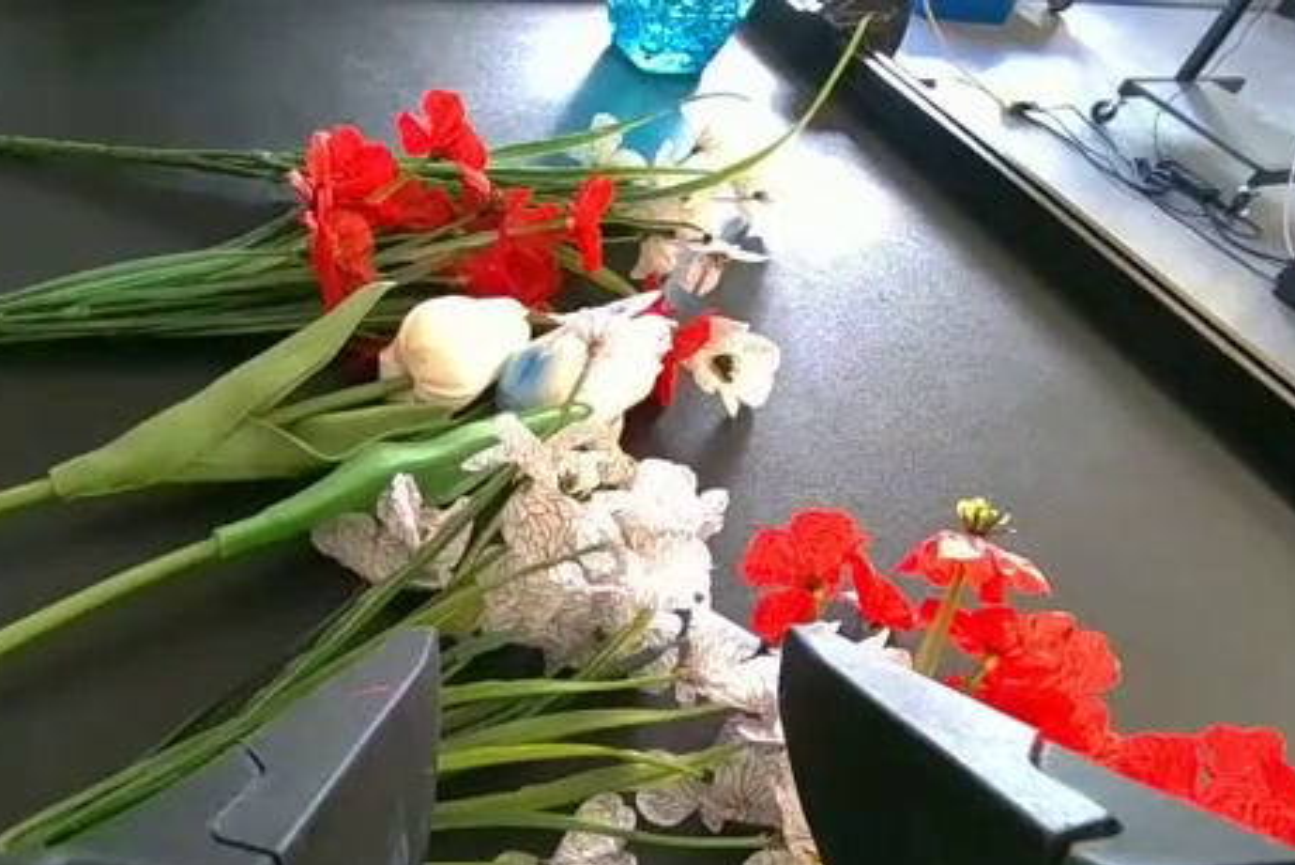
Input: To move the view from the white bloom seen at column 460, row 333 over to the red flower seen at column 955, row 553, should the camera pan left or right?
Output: right
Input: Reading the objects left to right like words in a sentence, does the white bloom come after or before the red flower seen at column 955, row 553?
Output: before
